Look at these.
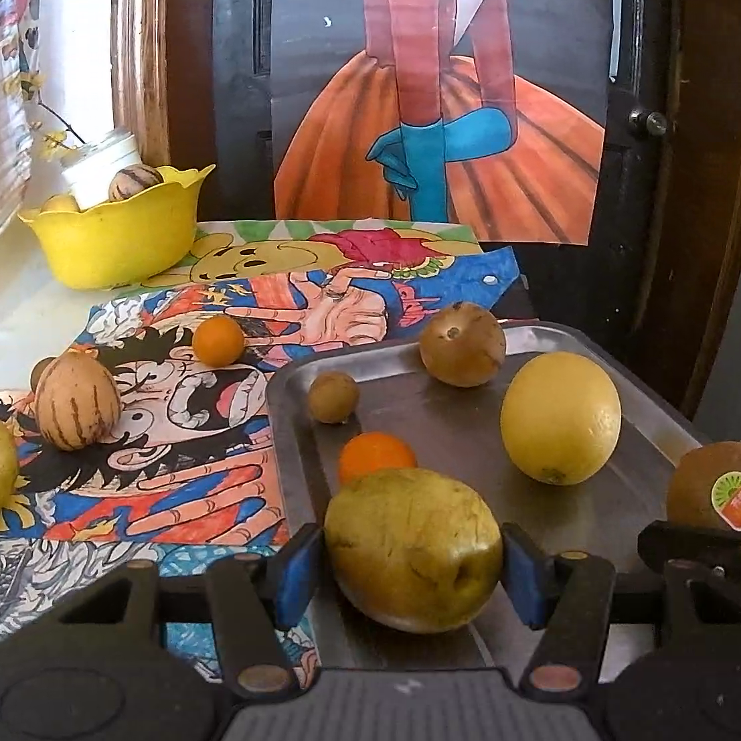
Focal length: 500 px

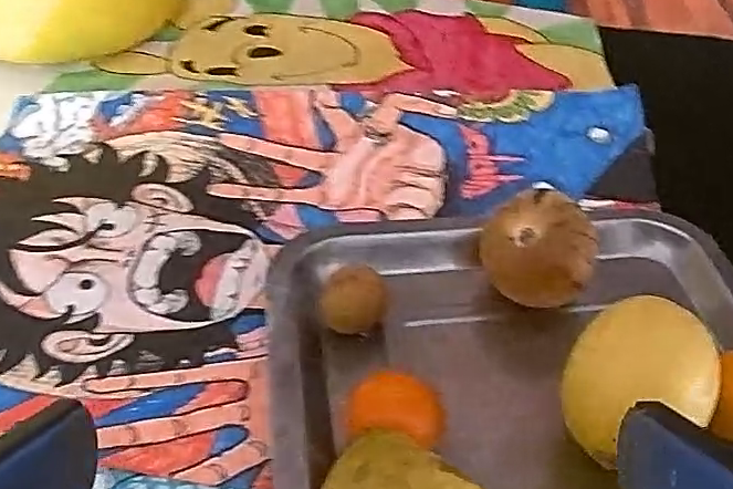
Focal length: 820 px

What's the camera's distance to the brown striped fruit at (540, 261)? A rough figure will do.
13 in.
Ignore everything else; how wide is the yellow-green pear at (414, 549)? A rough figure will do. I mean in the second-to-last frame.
2 in.
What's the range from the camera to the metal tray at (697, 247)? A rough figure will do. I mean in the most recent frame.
14 in.
